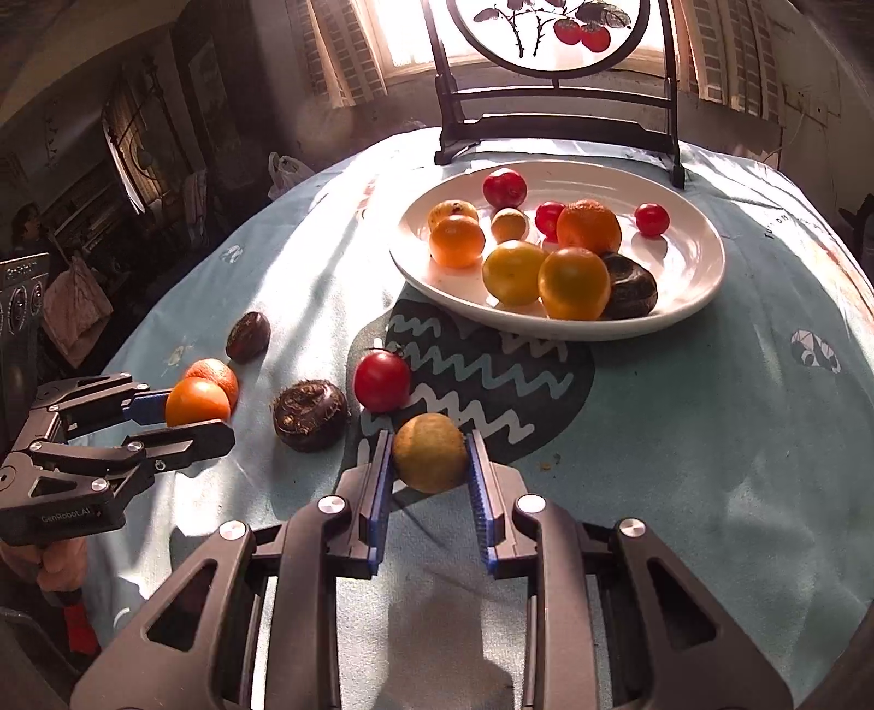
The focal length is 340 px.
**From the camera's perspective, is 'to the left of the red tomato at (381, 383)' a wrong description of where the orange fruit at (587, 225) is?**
Yes.

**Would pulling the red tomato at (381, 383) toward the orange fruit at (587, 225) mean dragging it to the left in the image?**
No.

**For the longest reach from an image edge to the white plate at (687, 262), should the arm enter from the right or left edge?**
Left.

